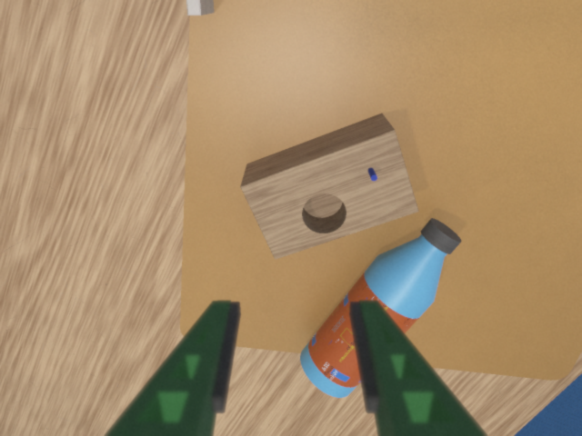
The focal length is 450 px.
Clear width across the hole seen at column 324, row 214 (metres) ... 0.033
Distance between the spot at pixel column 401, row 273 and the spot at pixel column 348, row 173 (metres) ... 0.098
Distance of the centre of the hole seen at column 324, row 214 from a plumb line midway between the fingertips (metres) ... 0.084
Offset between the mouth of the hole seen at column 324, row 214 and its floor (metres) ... 0.028
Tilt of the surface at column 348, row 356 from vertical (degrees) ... 72
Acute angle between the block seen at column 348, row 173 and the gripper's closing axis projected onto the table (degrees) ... 21
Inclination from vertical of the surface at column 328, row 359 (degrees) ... 50
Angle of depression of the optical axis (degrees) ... 64
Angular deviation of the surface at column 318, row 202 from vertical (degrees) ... 90
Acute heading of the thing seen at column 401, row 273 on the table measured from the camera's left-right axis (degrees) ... 59
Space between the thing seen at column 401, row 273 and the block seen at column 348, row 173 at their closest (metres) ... 0.025
